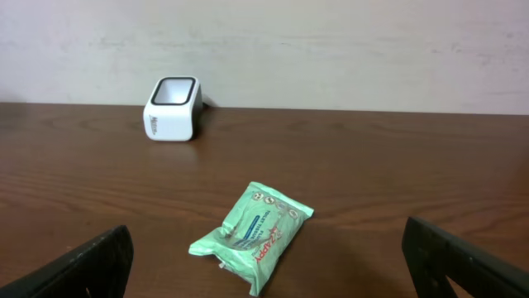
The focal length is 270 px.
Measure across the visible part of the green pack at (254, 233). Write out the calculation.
Real size ≈ 7.0 cm
Endpoints: (227, 215), (282, 252)
Size in pixels = √((282 − 227)² + (252 − 215)²) = 66 px
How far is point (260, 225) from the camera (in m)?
0.28
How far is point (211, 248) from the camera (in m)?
0.25
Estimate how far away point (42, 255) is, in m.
0.29
